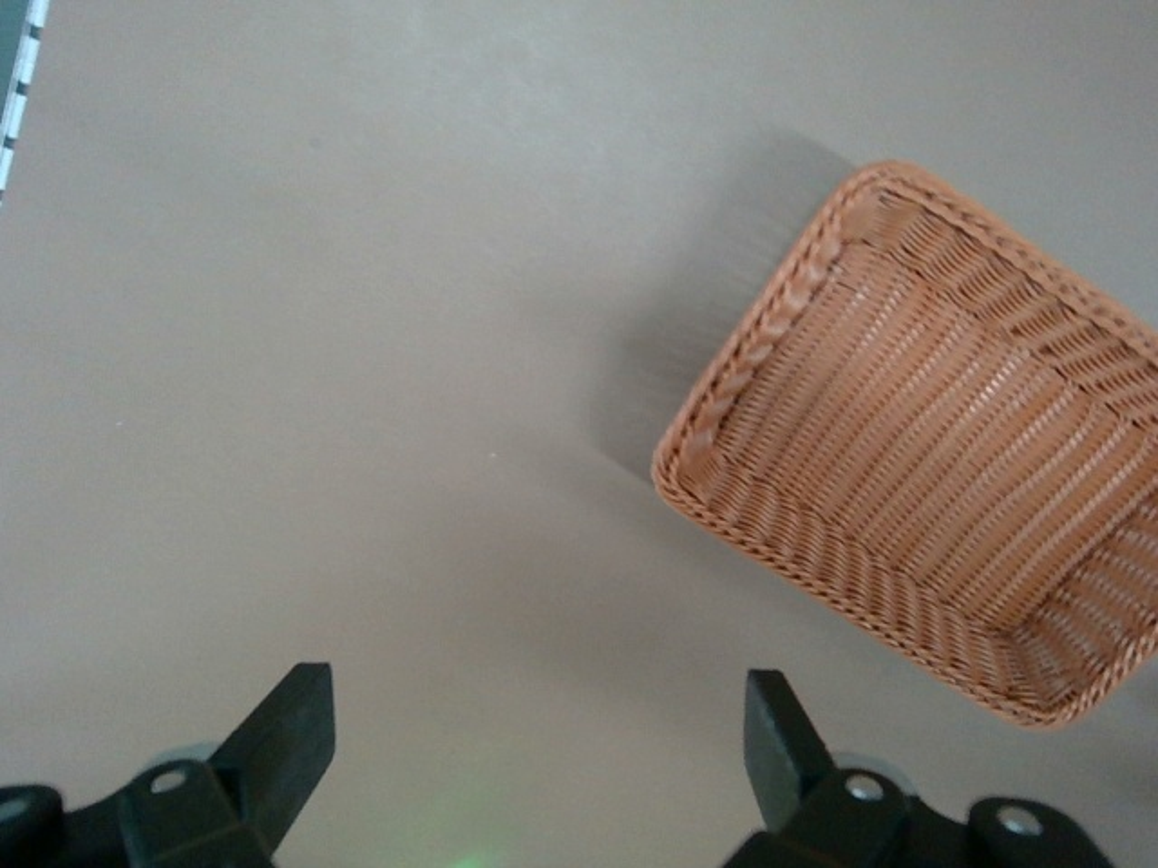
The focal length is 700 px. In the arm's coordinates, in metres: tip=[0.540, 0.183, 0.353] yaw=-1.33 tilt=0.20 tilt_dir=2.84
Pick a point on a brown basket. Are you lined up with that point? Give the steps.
Brown basket: at (918, 429)
Spot straight below the gripper: (619, 402)
Offset right in the image ≈ 0.207 m
Offset up in the image ≈ -0.018 m
Image right, in the arm's axes = (cos(yaw), sin(yaw)) = (cos(-1.33), sin(-1.33)) = (0.238, -0.971)
Image up, in the arm's axes = (-sin(yaw), cos(yaw)) = (0.971, 0.238)
Move = offset right · image right + offset up · image up = 0.207 · (0.238, -0.971) + (-0.018) · (0.971, 0.238) = (0.032, -0.205) m
New position = tip + move = (0.540, 0.183) + (0.032, -0.205) = (0.572, -0.022) m
Distance to move = √(0.032² + (-0.205)²) = 0.207 m
Lined up (within 0.02 m)? 0.207 ≥ 0.02, so no
